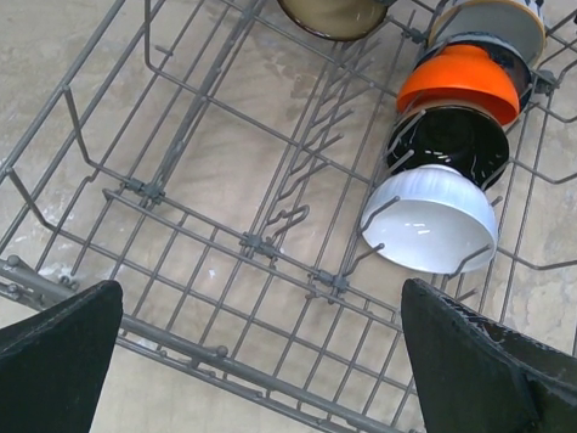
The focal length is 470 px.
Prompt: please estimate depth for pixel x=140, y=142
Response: Looks like 17.9 in.

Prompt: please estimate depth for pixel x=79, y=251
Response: Looks like 16.3 in.

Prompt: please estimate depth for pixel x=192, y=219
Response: Looks like 17.6 in.

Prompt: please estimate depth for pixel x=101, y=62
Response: Looks like 18.3 in.

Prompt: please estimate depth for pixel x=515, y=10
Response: Looks like 17.3 in.

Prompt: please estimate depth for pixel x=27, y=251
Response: Looks like 15.8 in.

